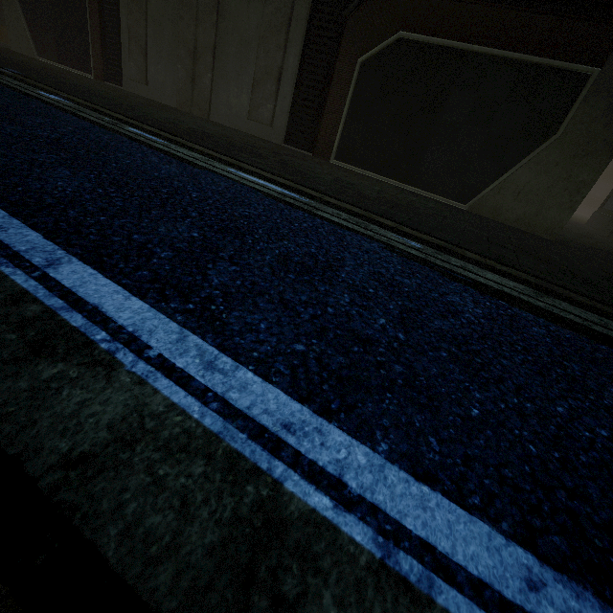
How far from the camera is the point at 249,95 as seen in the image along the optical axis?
9.84m

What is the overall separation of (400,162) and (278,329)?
8.47m

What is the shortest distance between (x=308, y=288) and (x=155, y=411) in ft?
4.19

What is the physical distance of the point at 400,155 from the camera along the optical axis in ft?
27.7

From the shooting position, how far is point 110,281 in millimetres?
1598

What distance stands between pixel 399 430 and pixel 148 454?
926mm

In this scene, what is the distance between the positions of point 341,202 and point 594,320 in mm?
3421

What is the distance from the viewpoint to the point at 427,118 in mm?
7852

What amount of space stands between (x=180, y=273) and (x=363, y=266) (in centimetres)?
156

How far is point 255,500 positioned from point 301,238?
239cm

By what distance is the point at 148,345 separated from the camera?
4.25ft

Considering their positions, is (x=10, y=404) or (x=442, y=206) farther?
(x=442, y=206)

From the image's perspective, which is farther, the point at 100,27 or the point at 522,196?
the point at 100,27

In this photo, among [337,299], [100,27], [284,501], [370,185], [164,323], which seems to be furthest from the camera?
[100,27]

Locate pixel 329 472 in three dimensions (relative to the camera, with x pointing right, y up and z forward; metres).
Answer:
(0.08, -0.56, 1.03)

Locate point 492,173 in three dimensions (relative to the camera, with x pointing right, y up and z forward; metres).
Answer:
(4.63, 3.30, 7.61)

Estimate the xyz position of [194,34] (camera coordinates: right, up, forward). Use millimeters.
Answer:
(-3606, 8776, 9906)

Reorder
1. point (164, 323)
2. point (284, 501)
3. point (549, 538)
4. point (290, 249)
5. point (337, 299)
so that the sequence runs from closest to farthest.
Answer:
point (284, 501)
point (549, 538)
point (164, 323)
point (337, 299)
point (290, 249)

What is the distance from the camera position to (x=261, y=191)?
412 centimetres

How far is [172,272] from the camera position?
1826 millimetres

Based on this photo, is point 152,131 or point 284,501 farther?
point 152,131

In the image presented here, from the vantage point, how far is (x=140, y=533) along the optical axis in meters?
0.78

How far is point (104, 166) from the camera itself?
10.6 ft
